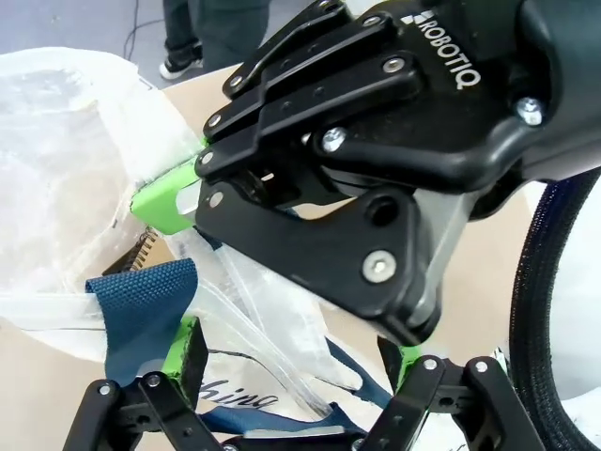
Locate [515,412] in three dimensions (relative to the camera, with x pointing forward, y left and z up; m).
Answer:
(0.069, -0.058, -0.049)

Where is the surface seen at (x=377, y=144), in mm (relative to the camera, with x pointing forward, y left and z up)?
(66, -15, 17)

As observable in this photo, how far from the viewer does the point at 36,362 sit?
0.299 meters

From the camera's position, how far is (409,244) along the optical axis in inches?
2.09

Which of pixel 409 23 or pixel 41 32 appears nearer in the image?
pixel 409 23

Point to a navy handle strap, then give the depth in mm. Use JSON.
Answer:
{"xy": [142, 306], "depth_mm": 104}

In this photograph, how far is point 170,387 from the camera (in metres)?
0.089

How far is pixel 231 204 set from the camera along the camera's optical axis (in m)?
0.080

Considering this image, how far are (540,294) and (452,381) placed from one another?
59 millimetres

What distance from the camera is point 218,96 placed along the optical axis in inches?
15.88

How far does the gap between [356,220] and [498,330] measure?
63.6 centimetres

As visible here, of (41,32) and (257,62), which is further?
(41,32)

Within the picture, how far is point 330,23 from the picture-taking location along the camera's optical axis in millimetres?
98

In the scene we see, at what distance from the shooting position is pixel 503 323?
55.3cm

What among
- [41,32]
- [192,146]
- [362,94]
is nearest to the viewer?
[362,94]

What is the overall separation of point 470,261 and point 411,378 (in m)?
0.500

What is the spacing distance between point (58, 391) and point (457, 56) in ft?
1.549

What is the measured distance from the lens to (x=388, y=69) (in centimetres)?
6.6
